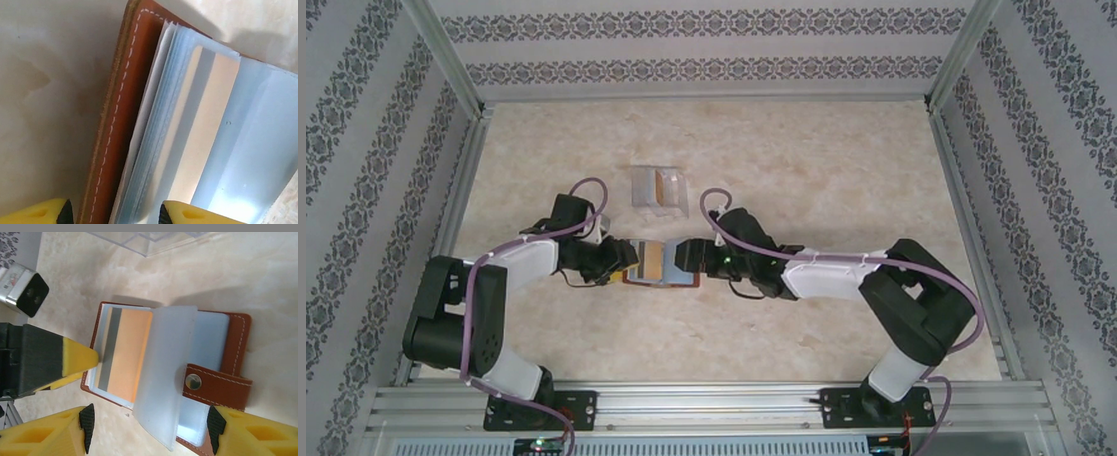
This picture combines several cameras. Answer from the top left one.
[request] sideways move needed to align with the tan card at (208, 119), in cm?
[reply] right: 3.6 cm
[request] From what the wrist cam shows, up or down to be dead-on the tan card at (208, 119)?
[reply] up
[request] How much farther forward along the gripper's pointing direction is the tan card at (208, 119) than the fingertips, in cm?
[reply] 2.7 cm
